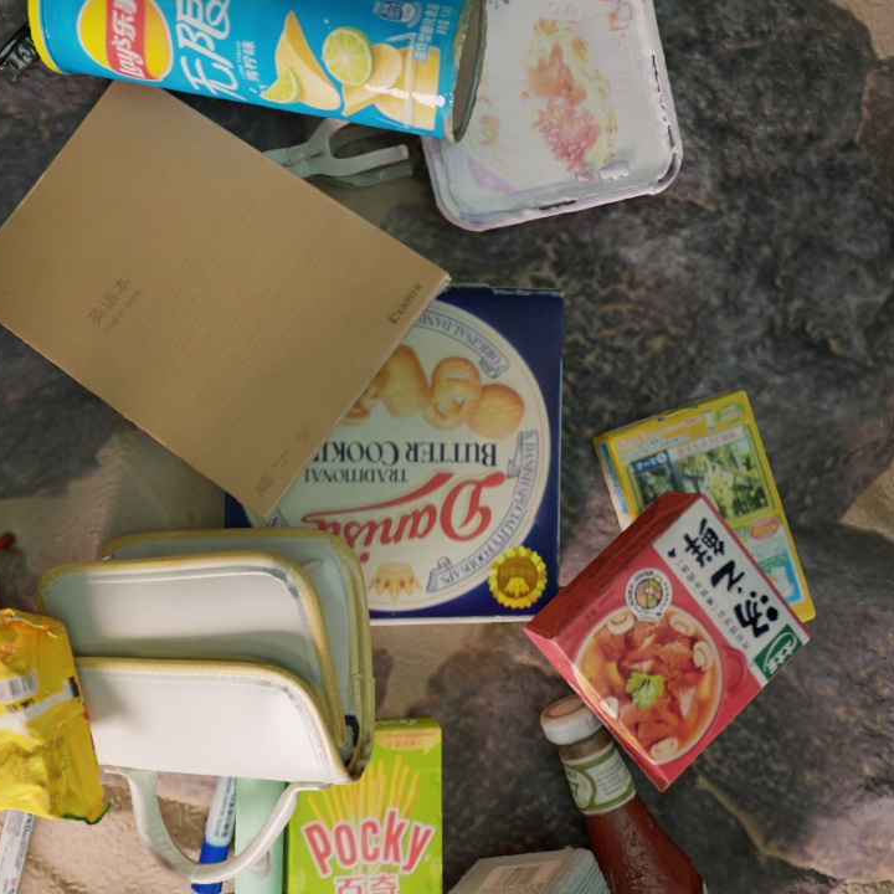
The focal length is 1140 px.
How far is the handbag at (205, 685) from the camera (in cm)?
55.5
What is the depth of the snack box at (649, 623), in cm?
60.3
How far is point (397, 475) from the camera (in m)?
0.590
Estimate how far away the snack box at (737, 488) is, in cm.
65.2
